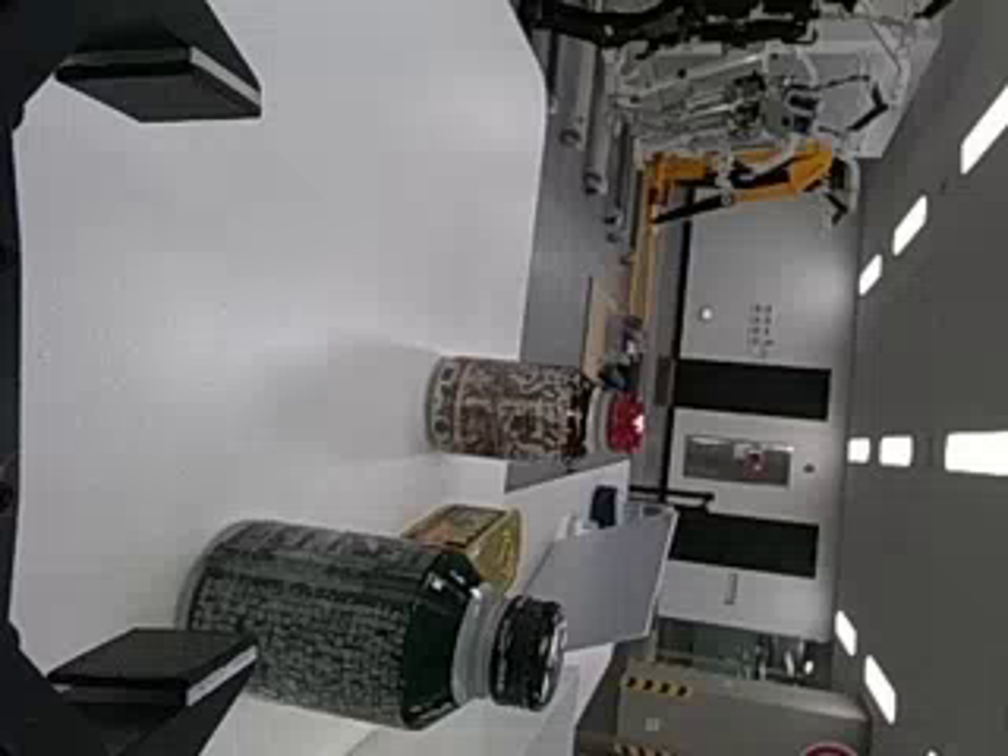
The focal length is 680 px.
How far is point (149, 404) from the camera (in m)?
0.23
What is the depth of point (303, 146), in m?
0.30
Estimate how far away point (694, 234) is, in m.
10.24
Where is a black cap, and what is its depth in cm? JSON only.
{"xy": [524, 659], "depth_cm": 23.7}
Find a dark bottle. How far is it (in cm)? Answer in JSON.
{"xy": [395, 637], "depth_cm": 22.8}
